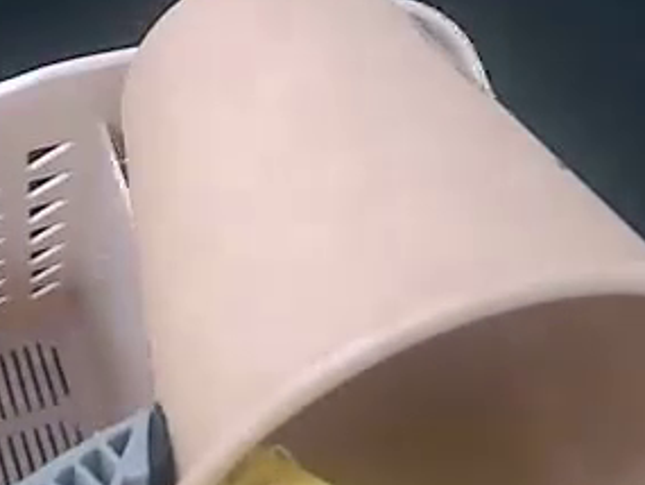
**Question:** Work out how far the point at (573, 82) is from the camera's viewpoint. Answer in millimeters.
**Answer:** 412 millimeters

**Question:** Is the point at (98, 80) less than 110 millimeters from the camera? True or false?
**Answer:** false

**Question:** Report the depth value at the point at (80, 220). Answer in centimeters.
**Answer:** 26.9 centimeters

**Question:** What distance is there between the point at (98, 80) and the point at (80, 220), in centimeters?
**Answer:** 6.4 centimeters

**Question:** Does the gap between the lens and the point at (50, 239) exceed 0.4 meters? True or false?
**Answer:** false

